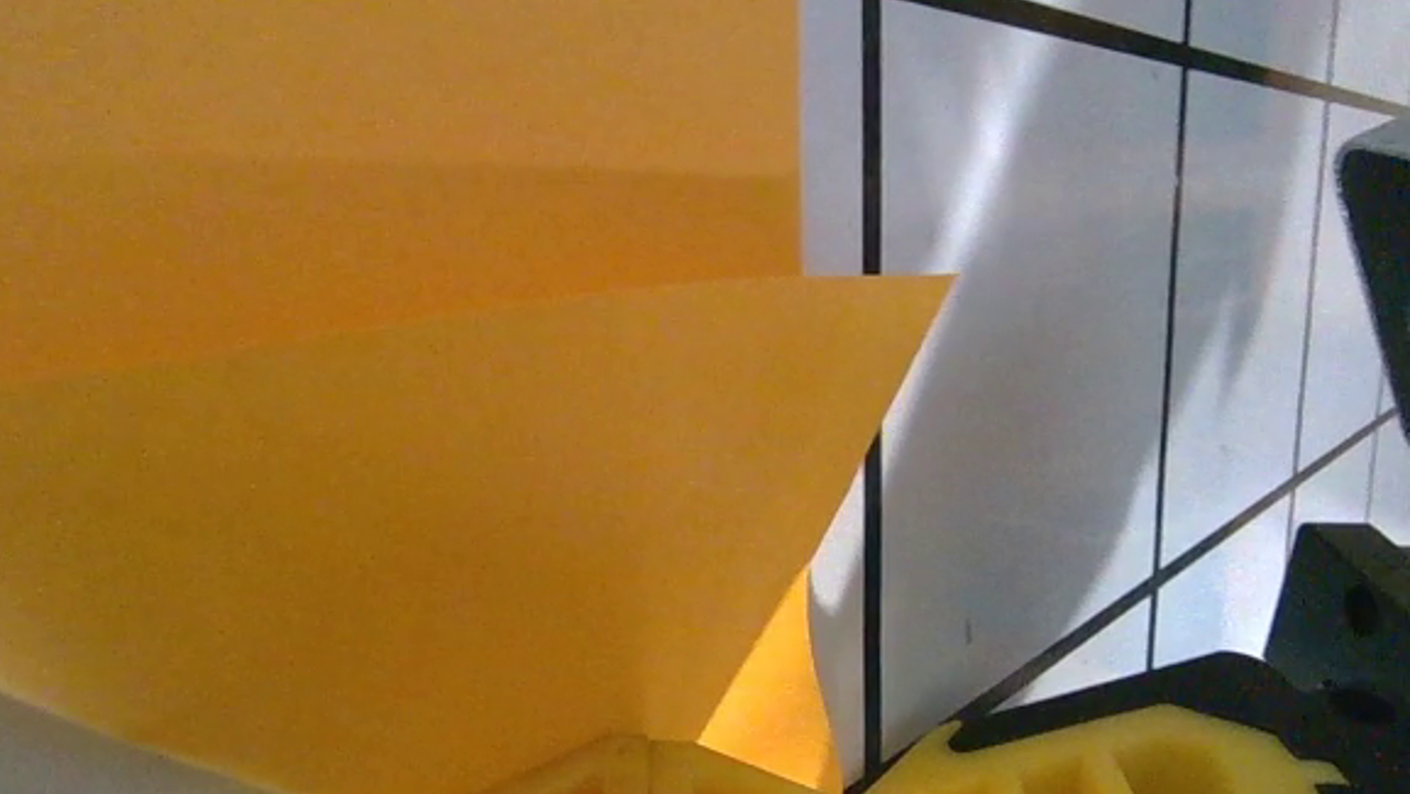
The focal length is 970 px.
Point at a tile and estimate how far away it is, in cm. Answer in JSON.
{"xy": [1249, 182], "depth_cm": 20.6}
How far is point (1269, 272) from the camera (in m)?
0.22
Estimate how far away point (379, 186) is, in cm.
7.1
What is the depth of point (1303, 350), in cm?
25.0
